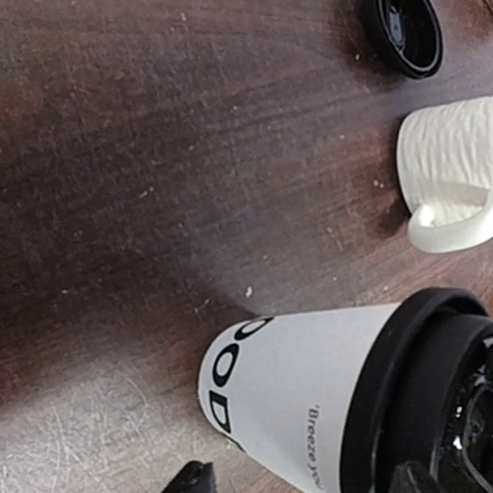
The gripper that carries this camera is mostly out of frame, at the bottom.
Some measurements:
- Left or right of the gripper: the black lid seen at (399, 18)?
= right
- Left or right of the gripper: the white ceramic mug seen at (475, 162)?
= right
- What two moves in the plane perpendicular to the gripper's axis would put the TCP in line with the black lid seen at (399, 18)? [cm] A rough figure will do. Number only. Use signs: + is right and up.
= [7, 13]
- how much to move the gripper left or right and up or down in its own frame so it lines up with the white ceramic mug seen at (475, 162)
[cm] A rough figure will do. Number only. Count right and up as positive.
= [10, 4]
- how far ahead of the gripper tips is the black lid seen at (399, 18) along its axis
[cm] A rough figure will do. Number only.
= 30
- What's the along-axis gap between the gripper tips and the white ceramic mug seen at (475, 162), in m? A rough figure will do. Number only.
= 0.19
